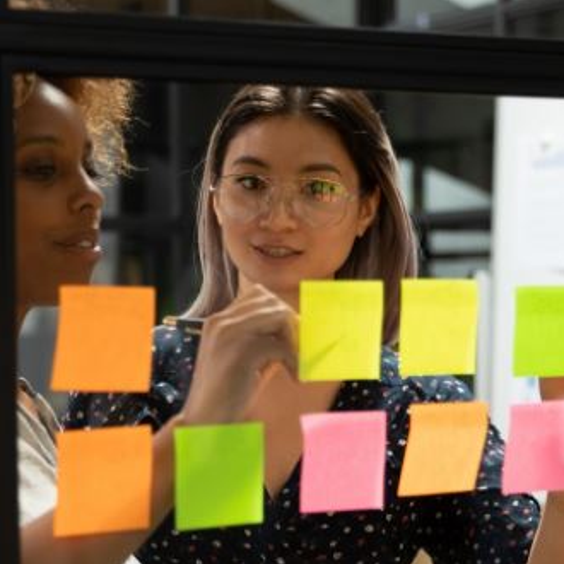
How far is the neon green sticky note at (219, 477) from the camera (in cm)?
123.1
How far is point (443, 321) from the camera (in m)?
1.341
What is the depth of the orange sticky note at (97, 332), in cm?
119.1
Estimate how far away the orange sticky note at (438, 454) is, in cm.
138.8
